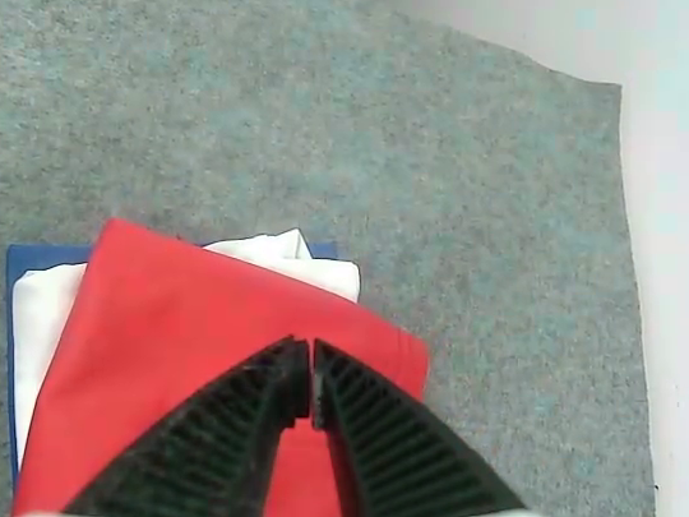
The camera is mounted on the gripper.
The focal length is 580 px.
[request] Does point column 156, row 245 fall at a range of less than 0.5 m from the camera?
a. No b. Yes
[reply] b.
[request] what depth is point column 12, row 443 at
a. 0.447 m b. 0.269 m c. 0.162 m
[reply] b.
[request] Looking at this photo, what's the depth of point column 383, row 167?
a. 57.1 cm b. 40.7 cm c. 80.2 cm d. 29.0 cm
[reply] b.
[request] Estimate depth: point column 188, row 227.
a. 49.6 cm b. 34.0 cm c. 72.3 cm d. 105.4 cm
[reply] b.
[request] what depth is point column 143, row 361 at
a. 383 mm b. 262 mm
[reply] b.
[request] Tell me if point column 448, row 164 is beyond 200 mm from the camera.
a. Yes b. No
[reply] a.
